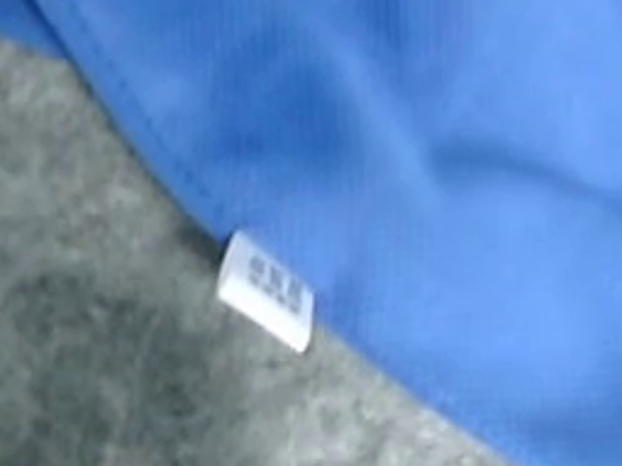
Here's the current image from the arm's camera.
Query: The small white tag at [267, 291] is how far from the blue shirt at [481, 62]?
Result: Estimated: 2 inches.
